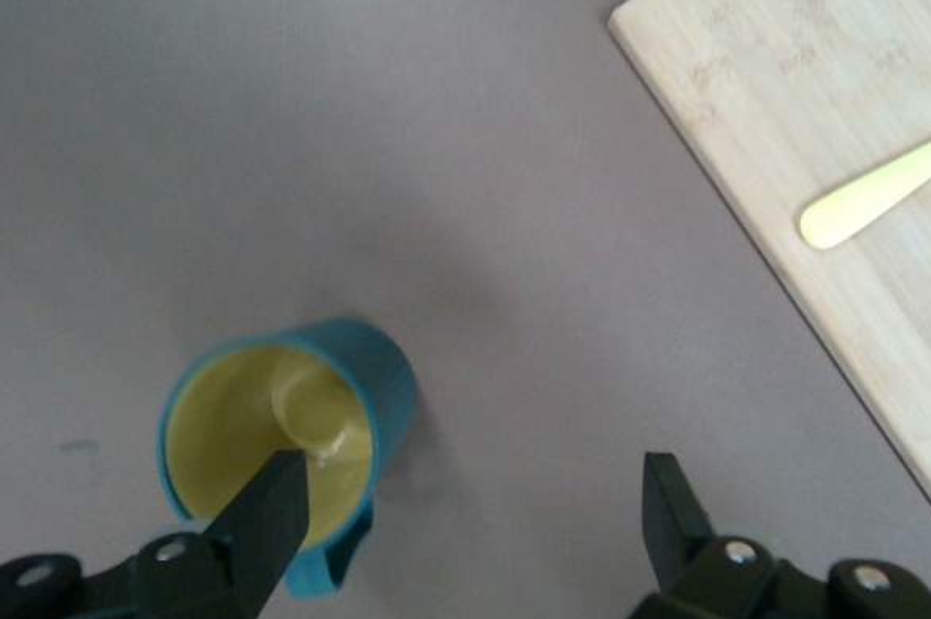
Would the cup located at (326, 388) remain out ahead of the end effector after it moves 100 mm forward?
Yes.

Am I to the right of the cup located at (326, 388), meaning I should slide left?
Yes.

